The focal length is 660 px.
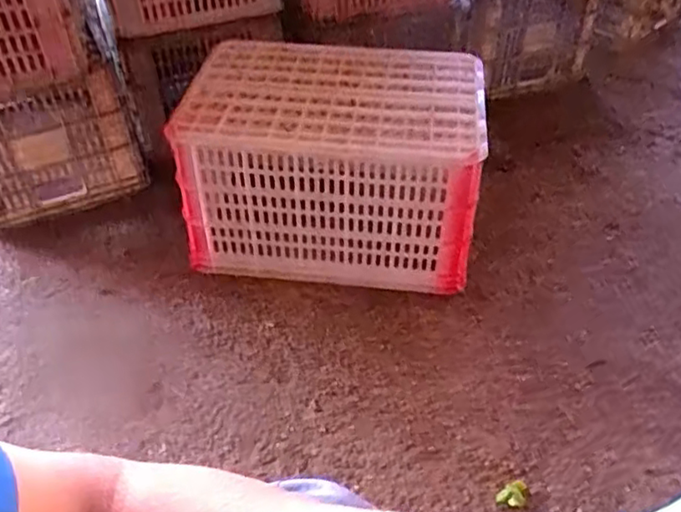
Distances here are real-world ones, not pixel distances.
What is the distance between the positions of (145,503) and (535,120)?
1.50 meters

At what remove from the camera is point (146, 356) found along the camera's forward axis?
1.08 metres

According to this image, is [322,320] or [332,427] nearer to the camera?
[332,427]

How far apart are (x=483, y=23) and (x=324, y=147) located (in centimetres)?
67.7

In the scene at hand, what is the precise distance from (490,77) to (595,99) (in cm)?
29.9

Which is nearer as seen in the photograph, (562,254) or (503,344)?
(503,344)

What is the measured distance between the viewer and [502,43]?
156.0cm

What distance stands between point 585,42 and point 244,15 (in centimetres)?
86.1

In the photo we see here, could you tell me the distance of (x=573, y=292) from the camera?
118.7 centimetres

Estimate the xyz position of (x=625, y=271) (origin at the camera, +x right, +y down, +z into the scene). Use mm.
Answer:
(526, 29, 1214)

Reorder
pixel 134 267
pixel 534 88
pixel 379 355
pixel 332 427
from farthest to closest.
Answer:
pixel 534 88, pixel 134 267, pixel 379 355, pixel 332 427

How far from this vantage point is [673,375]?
1034 mm

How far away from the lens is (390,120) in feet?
3.56

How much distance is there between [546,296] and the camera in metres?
1.18

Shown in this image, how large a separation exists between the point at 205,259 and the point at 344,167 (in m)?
0.32

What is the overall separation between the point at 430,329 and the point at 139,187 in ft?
2.26

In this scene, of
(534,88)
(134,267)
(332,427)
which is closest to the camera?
(332,427)

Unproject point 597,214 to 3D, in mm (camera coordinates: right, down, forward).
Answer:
(515, -83, 1316)

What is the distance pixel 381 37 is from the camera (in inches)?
56.73

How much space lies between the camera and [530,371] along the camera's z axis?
1.05m

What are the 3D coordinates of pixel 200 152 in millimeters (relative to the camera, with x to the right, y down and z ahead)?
(-224, -164, 1050)

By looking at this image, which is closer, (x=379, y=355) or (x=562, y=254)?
(x=379, y=355)

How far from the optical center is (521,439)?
0.95m
